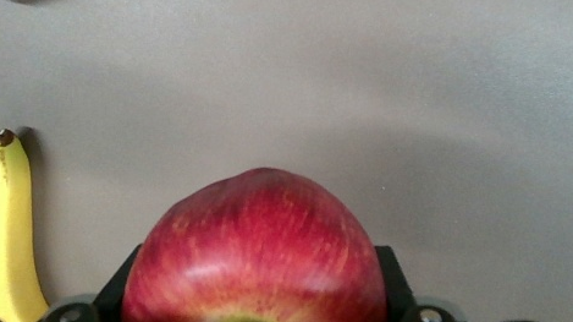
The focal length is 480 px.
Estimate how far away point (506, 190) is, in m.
0.306
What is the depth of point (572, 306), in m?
0.320
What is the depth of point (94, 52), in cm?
29.5
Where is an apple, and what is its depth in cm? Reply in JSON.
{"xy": [255, 288], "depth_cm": 10.6}
